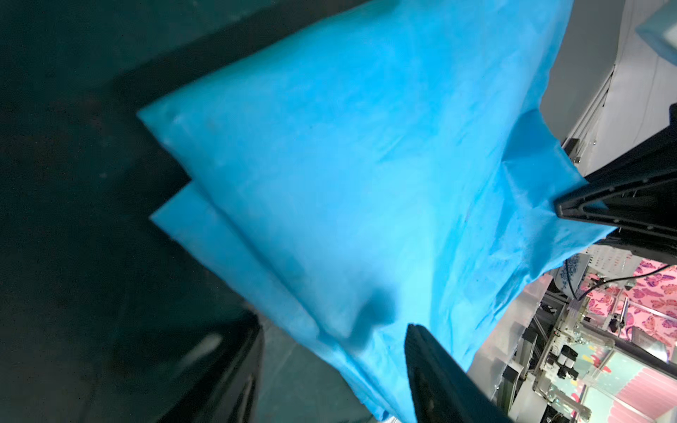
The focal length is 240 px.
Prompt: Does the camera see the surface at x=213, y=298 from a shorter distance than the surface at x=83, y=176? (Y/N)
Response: N

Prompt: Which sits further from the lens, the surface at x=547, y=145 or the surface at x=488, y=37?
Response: surface at x=547, y=145

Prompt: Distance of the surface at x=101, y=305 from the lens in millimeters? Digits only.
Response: 60

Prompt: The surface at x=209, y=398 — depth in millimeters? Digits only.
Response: 60

